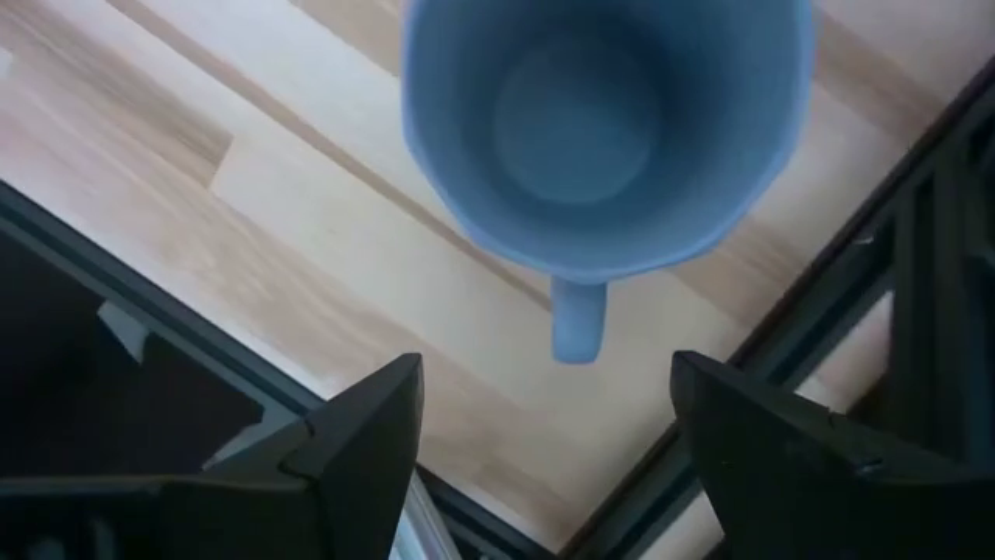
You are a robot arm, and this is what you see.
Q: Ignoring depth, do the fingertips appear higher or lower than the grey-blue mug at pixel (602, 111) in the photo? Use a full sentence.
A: In the photo, the fingertips appear lower than the grey-blue mug at pixel (602, 111).
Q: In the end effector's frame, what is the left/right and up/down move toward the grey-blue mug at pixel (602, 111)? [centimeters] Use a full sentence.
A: It's 2.9 cm to the right and 4.9 cm up in the gripper's frame.
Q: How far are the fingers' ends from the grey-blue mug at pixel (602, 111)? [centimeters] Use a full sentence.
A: The gap from the gripper tips to the grey-blue mug at pixel (602, 111) is around 12.6 cm.
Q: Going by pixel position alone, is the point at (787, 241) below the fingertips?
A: No.
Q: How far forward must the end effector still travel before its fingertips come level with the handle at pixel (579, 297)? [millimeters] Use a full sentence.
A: The axial distance from the jaws to the handle at pixel (579, 297) is 20 mm.
